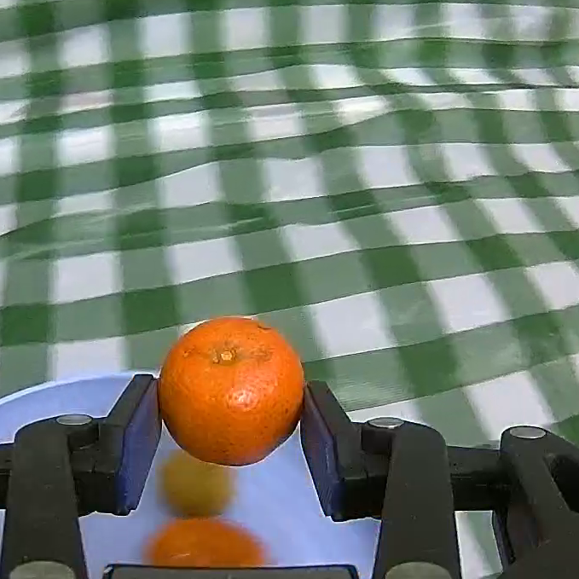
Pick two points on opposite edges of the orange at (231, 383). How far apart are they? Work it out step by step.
Real size ≈ 3.3 cm
Edges: (231, 317), (231, 465)
Size in the image = 465 − 317 = 148 px
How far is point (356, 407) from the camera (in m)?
0.27
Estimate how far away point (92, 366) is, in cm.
27.8
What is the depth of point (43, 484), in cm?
7.6
